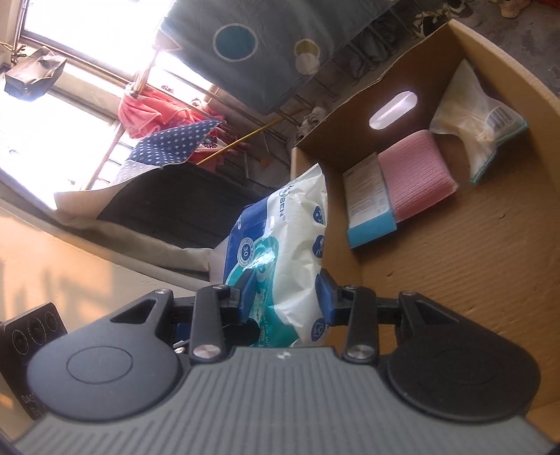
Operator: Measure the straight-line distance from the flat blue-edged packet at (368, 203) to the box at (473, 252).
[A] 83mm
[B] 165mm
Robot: [B] 165mm
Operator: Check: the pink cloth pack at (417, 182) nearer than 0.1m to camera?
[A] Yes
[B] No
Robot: [B] No
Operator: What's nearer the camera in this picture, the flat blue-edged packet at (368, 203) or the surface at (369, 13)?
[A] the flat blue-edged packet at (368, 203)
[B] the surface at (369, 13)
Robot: [A] the flat blue-edged packet at (368, 203)
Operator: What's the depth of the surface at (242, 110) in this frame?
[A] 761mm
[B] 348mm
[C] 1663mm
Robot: [C] 1663mm
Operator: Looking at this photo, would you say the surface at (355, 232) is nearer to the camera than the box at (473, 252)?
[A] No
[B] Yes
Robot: [A] No
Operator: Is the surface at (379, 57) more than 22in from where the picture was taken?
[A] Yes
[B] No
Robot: [A] Yes
